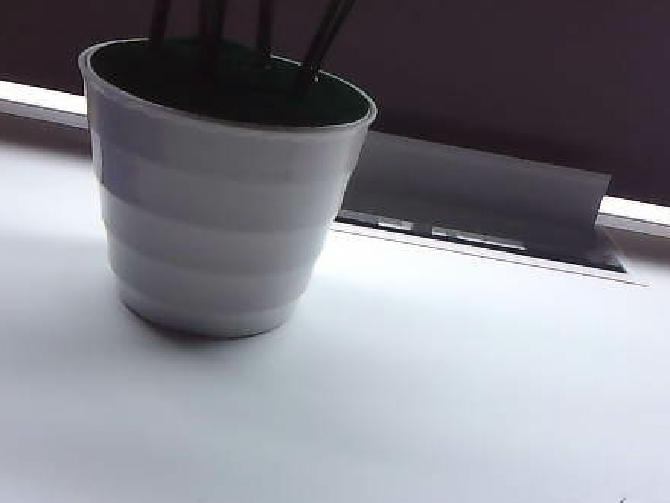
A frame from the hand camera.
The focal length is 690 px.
Prompt: Point (526, 108) is how far from the camera, in centimetres? No need to be exact.
Response: Roughly 67 centimetres

Prompt: Point (465, 258) is how far from the camera, in centimetres? No need to be exact.
Response: Roughly 56 centimetres

Prompt: Point (215, 435) is how far from the camera, in centimetres? No need to be exact.
Response: Roughly 32 centimetres

